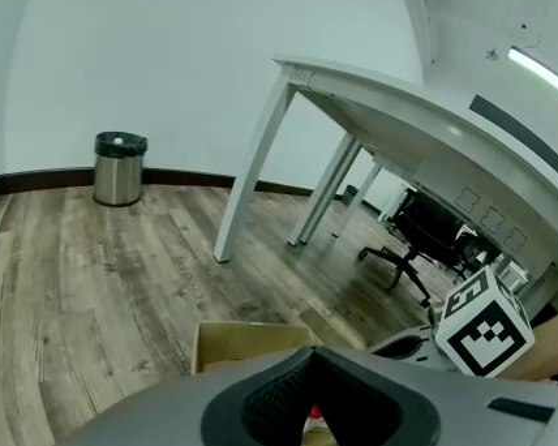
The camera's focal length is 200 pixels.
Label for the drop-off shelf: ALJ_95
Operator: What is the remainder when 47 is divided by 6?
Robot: The remainder is 5.
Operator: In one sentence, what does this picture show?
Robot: It shows a tilted, wide-angle view of a room with a wood-look floor, white tables, a metal bin and a black chair, with dark gripper fingers at the bottom.
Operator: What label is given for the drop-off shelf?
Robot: ALJ_95
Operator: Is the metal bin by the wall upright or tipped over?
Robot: The bin is standing upright.
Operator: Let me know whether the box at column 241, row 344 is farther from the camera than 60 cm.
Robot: No.
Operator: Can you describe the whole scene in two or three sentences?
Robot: A wide-angle camera looks across a room with pale walls and a grey-brown wood-look floor, where a silver bin stands by the wall and white tables stretch off to the right. A black wheeled chair sits near the tables. In the foreground are dark gripper fingers, an open tan box and a white cube printed with black square markers.
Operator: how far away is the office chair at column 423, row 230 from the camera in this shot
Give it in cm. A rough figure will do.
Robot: From where the picture was taken, the office chair at column 423, row 230 is about 119 cm away.
